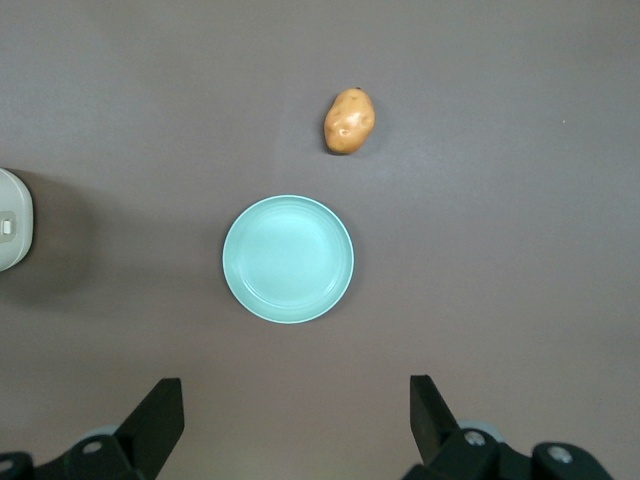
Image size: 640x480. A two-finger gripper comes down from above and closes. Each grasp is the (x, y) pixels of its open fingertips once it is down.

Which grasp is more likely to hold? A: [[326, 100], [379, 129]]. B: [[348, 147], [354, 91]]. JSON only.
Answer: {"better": "A", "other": "finger_hits_object"}

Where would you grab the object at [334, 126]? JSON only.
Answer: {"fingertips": [[323, 107], [374, 139]]}

